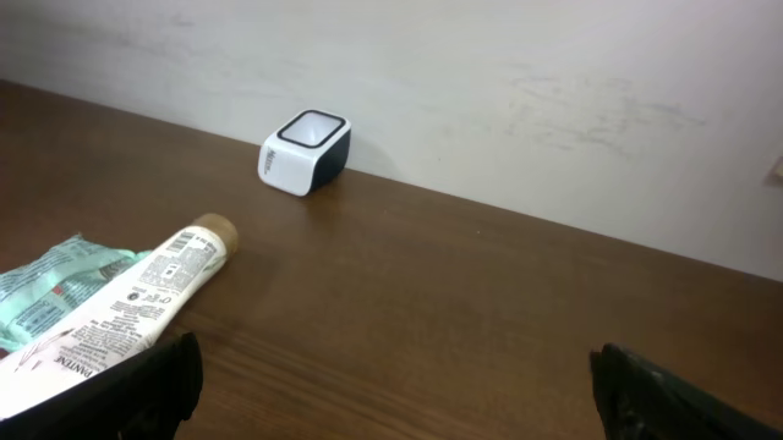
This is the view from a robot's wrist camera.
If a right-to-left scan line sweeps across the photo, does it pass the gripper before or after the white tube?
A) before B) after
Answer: A
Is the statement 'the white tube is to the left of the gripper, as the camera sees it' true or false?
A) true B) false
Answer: A
